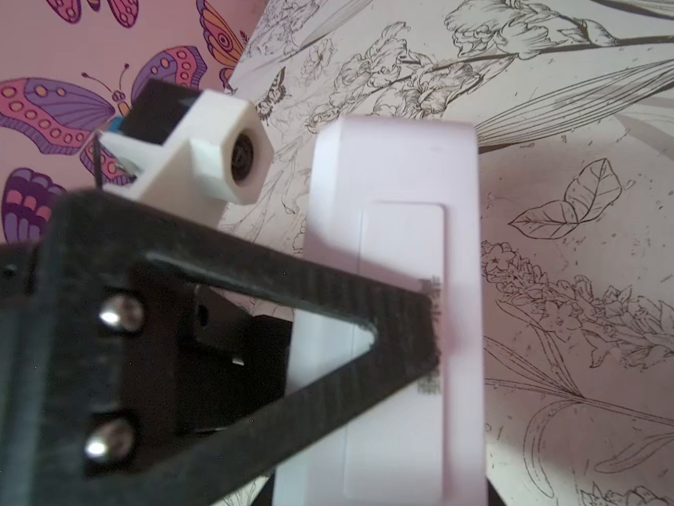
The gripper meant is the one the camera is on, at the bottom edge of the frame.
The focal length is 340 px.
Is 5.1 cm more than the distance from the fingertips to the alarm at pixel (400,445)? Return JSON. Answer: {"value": true}
